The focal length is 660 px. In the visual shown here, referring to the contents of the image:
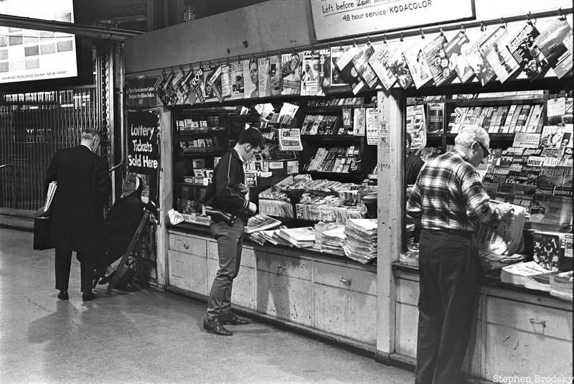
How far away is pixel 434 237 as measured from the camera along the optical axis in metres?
4.09

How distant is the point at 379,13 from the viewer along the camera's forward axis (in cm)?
469

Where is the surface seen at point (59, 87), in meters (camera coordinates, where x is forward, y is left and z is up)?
(10.19, 3.51, 1.61)

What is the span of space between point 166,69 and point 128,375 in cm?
341

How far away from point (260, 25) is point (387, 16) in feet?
4.67

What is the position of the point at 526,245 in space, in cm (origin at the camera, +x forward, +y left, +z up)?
(477, -173, -38)

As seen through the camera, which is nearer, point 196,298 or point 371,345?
point 371,345

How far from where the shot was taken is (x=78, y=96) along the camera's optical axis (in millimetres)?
10227

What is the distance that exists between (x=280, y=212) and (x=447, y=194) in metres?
2.52

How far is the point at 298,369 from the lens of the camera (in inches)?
187

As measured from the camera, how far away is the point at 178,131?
7.12 m

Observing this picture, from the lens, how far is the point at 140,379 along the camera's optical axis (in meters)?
4.57

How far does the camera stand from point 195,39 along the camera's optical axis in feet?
21.2

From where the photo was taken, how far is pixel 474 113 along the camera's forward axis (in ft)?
20.1

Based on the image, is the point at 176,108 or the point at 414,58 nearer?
the point at 414,58

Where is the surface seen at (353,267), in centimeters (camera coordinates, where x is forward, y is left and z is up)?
(508, -51, -58)

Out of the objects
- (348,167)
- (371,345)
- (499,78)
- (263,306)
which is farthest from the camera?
(348,167)

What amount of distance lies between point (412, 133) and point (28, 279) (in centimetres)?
510

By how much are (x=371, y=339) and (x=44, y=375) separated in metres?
2.38

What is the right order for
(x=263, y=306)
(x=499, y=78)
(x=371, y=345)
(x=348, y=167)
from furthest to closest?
(x=348, y=167) → (x=263, y=306) → (x=371, y=345) → (x=499, y=78)

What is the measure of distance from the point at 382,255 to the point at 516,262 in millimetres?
967

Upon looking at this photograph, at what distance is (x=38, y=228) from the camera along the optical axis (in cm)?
697

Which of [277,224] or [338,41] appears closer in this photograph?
[338,41]
